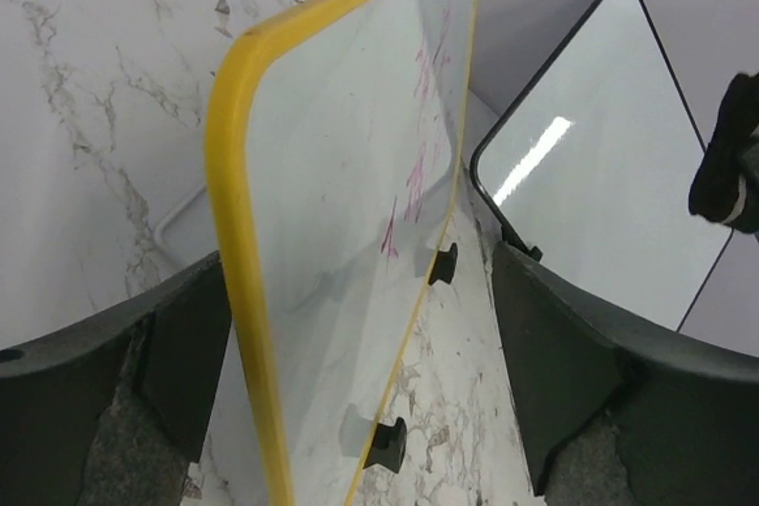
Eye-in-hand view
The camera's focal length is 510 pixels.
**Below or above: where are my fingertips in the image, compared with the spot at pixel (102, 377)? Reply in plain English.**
The fingertips appear above the spot at pixel (102, 377) in the image.

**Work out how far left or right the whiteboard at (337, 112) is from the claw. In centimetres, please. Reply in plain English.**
Should be 0.6 cm to the left.

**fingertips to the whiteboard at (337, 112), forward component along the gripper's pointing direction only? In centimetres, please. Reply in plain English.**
The whiteboard at (337, 112): 1.6 cm.

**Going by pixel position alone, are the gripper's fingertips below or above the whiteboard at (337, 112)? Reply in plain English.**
In the image, the gripper's fingertips are below the whiteboard at (337, 112).

